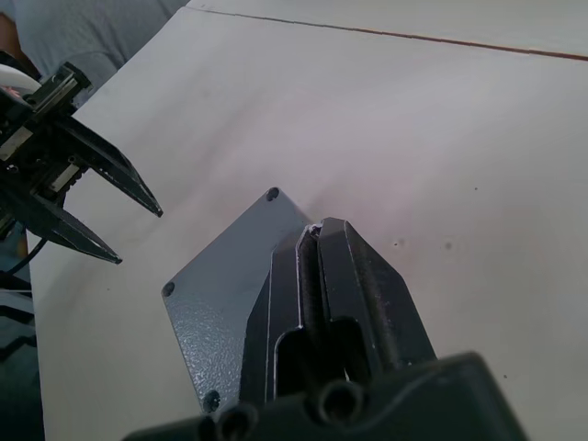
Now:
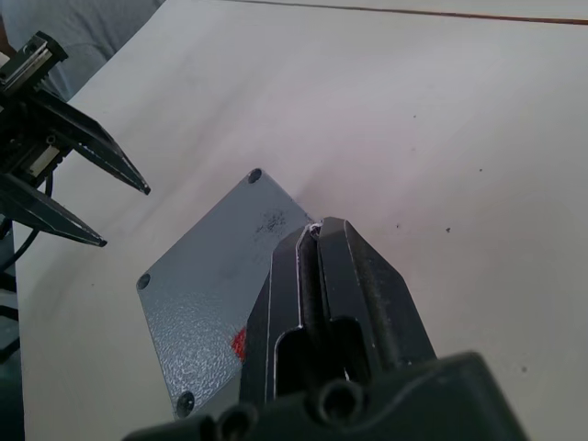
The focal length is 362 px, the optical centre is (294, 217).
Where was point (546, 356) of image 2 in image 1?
[522, 366]
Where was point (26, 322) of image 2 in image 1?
[38, 326]
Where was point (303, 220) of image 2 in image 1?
hidden
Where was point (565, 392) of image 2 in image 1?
[537, 399]
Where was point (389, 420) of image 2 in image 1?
on the gripper
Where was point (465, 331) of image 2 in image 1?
[451, 343]
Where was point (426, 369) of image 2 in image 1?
on the gripper
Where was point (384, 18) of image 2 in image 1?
[384, 44]
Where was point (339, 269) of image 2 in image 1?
on the gripper
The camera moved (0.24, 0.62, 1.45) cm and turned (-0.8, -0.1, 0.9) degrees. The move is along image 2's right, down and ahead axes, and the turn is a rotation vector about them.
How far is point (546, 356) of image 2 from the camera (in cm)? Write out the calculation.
Match in image 1: (522, 366)
Lens distortion: small
With the camera's turn undone = (522, 366) rotated by (0.8, 0.1, -0.9) degrees = (524, 357)
Shift in x = 524 − 546 = -22 px
Pixels from centre = 524 − 294 = 230 px
Depth = (focal length × move right − pixels from centre × move ahead) ÷ shift = (362 × 0.24 − 230 × 1.45) ÷ (-22) = (86.88 − 333.5) ÷ (-22) = -246.62 ÷ (-22) = 11.2 cm
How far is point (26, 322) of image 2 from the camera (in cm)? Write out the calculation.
Match in image 1: (38, 326)
Lens distortion: small
With the camera's turn undone = (38, 326) rotated by (0.8, 0.1, -0.9) degrees = (42, 324)
Shift in x = 42 − 26 = 16 px
Pixels from centre = 42 − 294 = -252 px
Depth = (focal length × move right − pixels from centre × move ahead) ÷ shift = (362 × 0.24 − (-252) × 1.45) ÷ 16 = (86.88 − (-365.4)) ÷ 16 = 452.28 ÷ 16 = 28.3 cm
